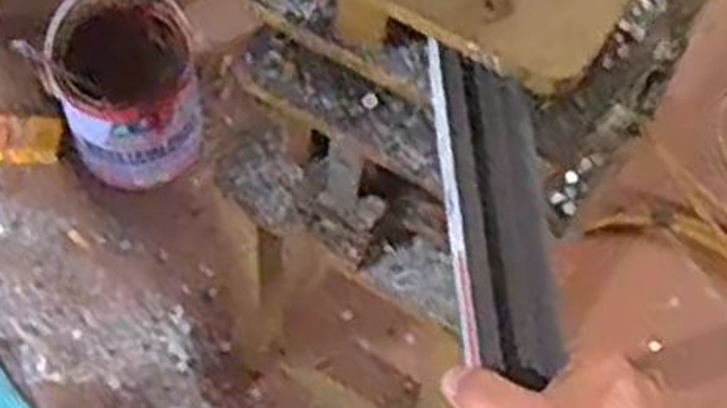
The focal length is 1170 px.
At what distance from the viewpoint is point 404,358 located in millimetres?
1357

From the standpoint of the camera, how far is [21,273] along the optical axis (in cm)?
142.5

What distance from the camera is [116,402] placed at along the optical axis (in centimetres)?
134.8

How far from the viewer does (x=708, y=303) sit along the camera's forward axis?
143.0cm

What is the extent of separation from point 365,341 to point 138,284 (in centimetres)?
29.1

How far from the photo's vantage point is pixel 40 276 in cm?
142.5

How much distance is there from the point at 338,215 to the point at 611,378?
40.0 centimetres

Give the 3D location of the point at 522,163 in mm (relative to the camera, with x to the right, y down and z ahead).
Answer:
(87, -22, 640)

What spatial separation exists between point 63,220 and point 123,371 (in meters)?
0.222

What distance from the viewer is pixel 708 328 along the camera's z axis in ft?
4.665

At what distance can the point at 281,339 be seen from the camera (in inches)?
53.11

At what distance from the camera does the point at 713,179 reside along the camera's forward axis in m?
1.481

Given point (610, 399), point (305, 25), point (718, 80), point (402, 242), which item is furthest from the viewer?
point (718, 80)

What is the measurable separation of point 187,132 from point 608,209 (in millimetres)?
531

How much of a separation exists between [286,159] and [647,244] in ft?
2.056

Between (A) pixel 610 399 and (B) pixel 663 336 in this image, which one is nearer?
(A) pixel 610 399

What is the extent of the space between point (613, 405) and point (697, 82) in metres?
1.029

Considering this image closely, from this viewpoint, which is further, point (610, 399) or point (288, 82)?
point (288, 82)

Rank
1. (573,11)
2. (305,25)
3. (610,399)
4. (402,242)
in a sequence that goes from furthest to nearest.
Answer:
1. (402,242)
2. (305,25)
3. (573,11)
4. (610,399)

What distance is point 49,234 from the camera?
1451mm

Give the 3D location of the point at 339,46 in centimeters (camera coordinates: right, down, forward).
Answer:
(-1.6, -11.0, 81.3)

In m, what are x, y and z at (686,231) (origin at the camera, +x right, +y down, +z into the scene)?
(0.402, 0.034, 1.454)

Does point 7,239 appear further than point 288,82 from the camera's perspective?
Yes
